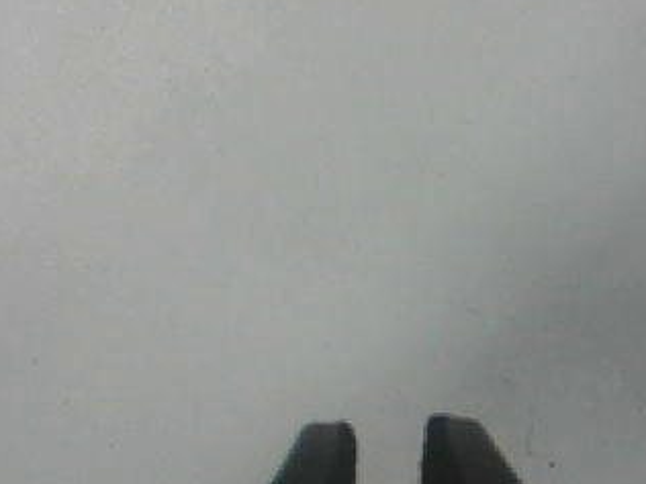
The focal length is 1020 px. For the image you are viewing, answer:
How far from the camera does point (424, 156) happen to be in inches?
9.14

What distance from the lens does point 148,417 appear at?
246 millimetres

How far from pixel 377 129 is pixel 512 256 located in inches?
1.68

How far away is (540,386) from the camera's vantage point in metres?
0.238

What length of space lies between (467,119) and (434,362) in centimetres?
5.7

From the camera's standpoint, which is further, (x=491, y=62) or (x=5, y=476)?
(x=5, y=476)

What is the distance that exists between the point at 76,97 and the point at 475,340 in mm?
107

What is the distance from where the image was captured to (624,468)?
0.239m

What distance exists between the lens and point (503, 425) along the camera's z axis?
24.0 cm

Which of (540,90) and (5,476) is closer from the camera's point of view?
(540,90)

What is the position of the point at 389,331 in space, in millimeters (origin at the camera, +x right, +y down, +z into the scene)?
(16, 21, 239)

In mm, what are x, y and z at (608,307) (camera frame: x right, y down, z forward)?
(66, 15, 234)

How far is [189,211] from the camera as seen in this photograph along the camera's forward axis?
0.238 metres

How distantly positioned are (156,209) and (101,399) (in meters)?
0.047

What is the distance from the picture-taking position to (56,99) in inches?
9.34

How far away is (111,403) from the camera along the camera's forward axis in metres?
0.246

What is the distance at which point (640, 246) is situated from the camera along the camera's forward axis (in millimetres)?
232

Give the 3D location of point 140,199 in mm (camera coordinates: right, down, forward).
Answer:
(-42, -10, 238)
